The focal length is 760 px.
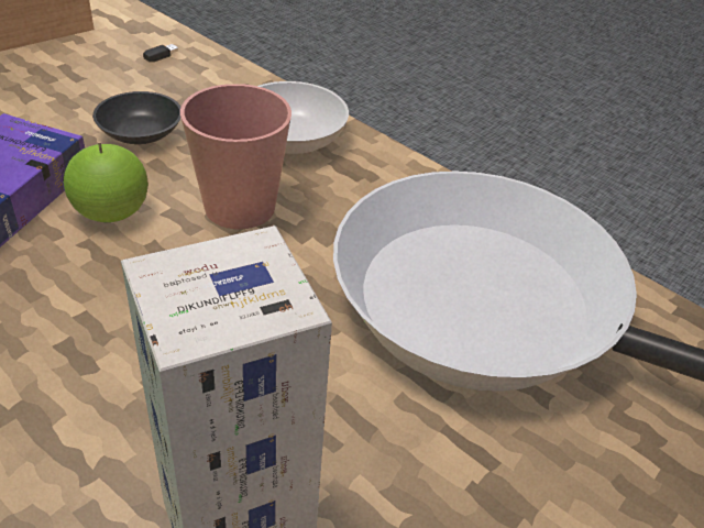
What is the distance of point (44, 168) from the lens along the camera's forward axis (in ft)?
2.18

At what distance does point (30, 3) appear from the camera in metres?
0.87

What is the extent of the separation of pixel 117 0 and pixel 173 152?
0.36 metres

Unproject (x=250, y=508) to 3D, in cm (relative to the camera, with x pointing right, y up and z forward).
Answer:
(-5.2, -12.5, 39.3)

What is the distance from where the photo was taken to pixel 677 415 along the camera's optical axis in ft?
1.83

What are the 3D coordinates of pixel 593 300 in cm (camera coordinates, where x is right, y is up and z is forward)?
(20.0, -3.0, 62.5)

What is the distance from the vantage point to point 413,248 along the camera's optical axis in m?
0.67

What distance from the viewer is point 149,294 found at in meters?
0.33

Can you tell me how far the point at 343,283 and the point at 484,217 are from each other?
188 millimetres

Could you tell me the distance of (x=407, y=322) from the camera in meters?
0.60

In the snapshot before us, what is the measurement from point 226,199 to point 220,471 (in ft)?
1.09

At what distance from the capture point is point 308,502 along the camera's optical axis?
16.30 inches

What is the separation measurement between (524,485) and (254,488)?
20.7 centimetres

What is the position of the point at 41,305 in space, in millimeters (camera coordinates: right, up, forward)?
(-239, -32, 596)

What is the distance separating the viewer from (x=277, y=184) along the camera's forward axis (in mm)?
672

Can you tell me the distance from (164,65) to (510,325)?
1.709ft

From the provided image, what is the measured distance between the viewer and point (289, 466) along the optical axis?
15.07 inches

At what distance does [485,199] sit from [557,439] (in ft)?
0.80
